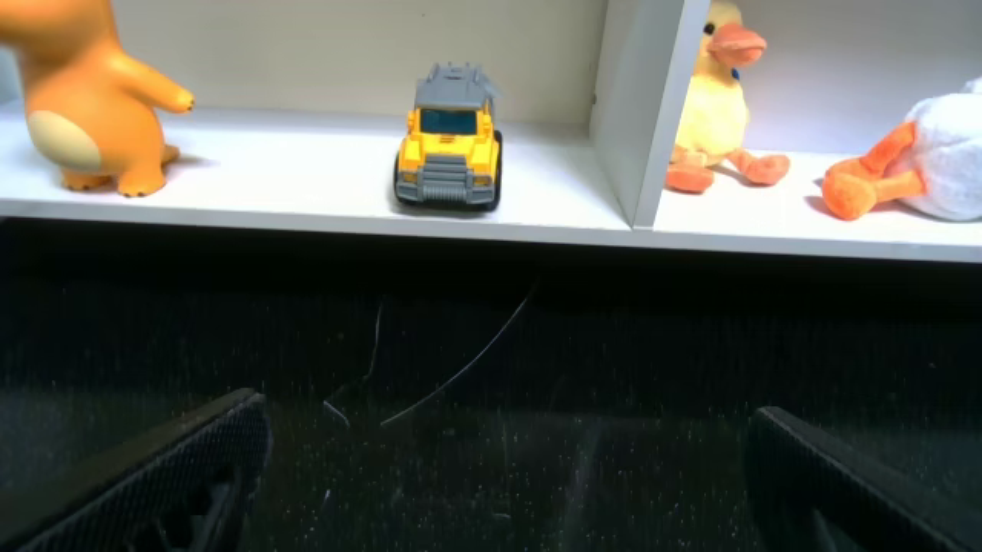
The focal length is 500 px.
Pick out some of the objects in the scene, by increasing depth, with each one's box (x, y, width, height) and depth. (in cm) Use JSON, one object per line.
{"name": "yellow toy truck", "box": [394, 64, 108, 148], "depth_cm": 26.8}
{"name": "orange dinosaur figure", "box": [0, 0, 195, 196], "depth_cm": 27.1}
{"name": "white plush toy", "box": [822, 78, 160, 143], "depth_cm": 30.0}
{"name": "yellow duck plush", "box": [666, 2, 124, 191], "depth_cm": 33.8}

